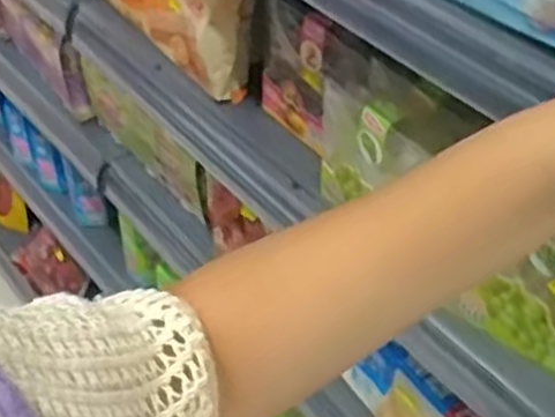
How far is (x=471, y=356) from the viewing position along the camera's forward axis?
0.59 metres

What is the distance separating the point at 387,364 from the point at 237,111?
0.876 feet

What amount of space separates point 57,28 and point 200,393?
732mm

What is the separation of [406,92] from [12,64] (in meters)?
0.80

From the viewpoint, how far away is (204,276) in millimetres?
375

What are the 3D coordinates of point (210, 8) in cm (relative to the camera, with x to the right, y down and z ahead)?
(-5.8, -17.1, 69.0)

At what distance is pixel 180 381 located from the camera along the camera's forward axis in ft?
1.03

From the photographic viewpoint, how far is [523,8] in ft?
1.33

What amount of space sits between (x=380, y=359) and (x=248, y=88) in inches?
10.66

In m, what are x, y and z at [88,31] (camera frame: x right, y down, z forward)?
(-0.202, -0.188, 0.853)

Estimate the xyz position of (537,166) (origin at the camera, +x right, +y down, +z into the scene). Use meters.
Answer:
(0.097, -0.016, 0.314)

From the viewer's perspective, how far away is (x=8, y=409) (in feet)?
0.72

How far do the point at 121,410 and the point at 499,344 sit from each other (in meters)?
0.36

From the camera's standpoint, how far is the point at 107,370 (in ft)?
0.93

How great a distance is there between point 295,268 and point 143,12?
0.52 meters

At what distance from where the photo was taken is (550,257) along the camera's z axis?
1.647ft

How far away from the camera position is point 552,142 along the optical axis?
31.1 cm

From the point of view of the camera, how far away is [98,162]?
1040 mm
